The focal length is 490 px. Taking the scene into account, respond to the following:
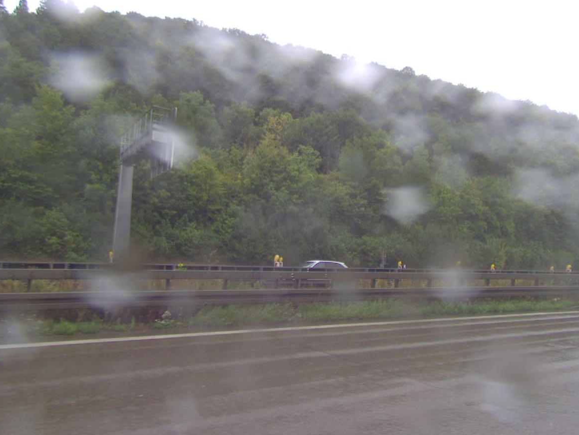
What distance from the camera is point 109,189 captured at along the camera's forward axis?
3649cm

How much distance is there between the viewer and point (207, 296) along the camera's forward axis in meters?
10.5

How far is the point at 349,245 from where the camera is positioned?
43943mm

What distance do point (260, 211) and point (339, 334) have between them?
31653 millimetres

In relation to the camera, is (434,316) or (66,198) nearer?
(434,316)

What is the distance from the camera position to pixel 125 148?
30.9 m

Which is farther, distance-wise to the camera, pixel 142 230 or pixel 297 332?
pixel 142 230

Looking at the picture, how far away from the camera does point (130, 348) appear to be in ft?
31.7

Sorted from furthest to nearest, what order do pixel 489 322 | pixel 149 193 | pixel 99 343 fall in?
1. pixel 149 193
2. pixel 489 322
3. pixel 99 343

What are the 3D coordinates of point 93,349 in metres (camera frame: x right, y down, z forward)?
(-3.71, 2.39, 9.12)

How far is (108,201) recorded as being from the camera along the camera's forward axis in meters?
35.4

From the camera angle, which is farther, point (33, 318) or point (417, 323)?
point (417, 323)

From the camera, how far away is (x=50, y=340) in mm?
8647

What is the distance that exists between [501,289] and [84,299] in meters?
12.5

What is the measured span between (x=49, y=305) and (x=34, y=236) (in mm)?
25301

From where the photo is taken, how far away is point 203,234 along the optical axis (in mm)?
38757

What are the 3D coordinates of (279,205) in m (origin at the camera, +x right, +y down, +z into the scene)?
(-0.86, -0.93, 41.64)

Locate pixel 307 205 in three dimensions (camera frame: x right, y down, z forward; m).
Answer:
(1.70, -1.09, 47.19)

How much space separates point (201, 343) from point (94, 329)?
219cm

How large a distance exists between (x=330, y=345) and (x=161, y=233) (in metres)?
26.2

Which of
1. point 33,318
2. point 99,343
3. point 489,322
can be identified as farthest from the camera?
point 489,322

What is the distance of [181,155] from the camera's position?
48.8 m

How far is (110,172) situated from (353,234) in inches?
847
